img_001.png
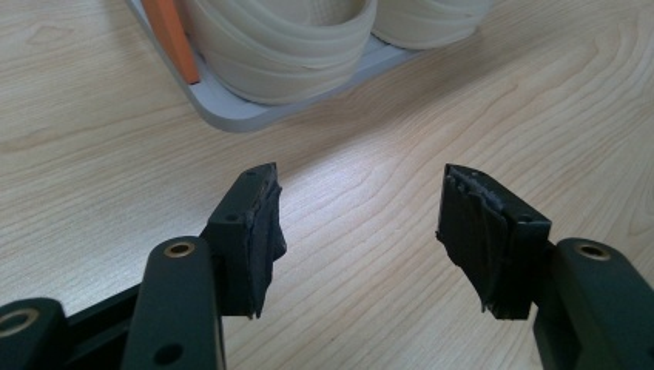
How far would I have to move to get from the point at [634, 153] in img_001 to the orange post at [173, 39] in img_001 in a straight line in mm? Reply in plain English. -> It's about 336 mm.
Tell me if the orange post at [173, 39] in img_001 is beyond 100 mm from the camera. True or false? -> True
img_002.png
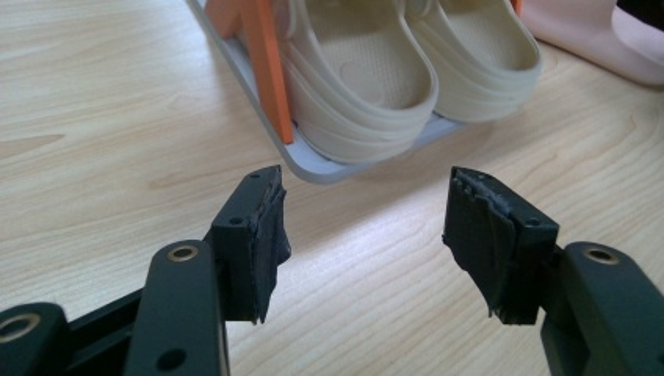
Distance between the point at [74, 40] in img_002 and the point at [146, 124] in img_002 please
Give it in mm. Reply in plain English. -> It comes to 95 mm.
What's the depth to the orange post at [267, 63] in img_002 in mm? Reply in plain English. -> It's roughly 200 mm from the lens.
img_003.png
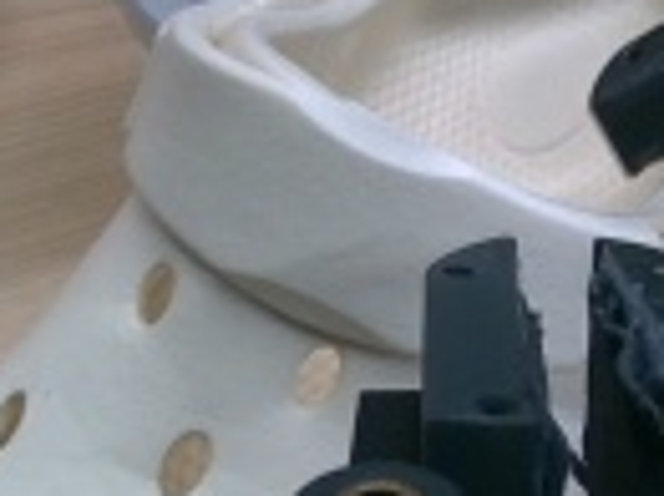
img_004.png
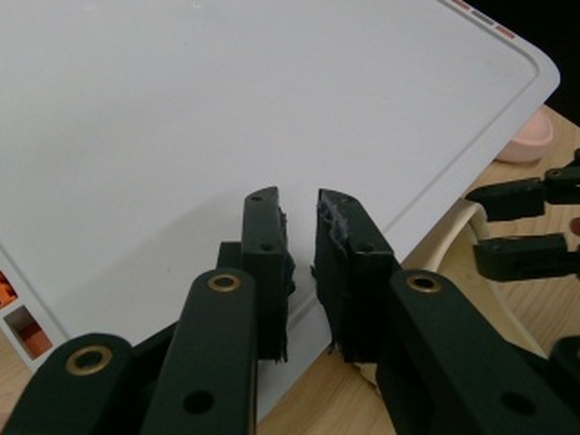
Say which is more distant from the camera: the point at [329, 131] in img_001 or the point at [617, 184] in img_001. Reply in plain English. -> The point at [617, 184] in img_001 is the more distant one.
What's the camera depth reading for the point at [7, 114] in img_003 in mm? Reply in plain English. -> Its depth is about 258 mm.
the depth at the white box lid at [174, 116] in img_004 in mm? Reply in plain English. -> Approximately 130 mm.
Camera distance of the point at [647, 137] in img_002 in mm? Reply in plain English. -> Close to 339 mm.
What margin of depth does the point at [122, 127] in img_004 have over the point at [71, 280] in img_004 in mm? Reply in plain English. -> I'd say 29 mm.
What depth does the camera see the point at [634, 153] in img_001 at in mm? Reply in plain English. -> Maybe 263 mm.
